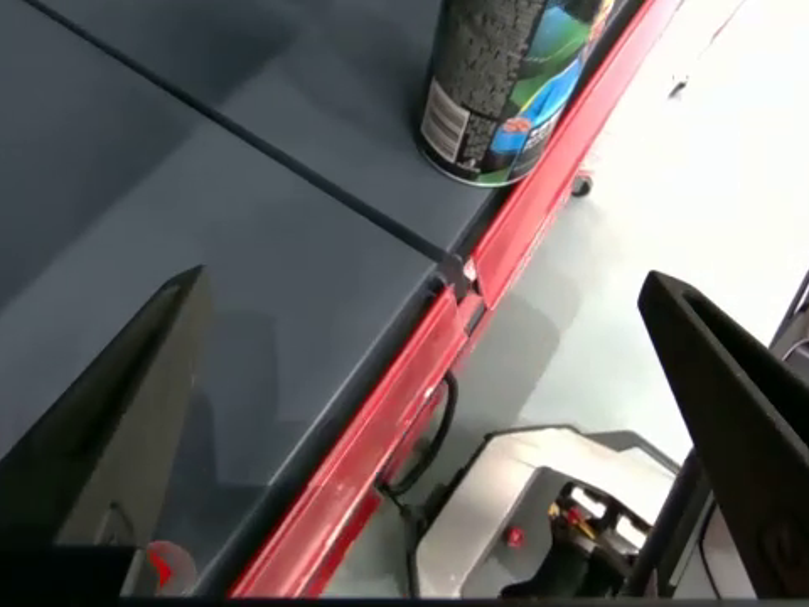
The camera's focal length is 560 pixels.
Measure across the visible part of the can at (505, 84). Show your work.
Actual size ≈ 5.8 cm
Endpoints: (431, 70), (568, 97)
Size in pixels = sqrt((568 - 431)^2 + (97 - 70)^2) = 140 px
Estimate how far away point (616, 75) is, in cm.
33.1
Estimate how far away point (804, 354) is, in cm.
41.2
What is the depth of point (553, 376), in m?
1.261
